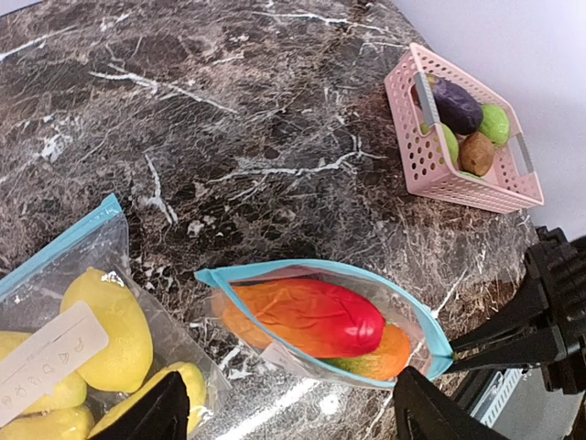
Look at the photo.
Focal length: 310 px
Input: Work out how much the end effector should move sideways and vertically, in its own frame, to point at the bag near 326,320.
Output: 2.0 cm right, 3.2 cm down.
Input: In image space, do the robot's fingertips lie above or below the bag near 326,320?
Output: Below.
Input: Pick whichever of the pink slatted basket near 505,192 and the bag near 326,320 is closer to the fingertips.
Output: The bag.
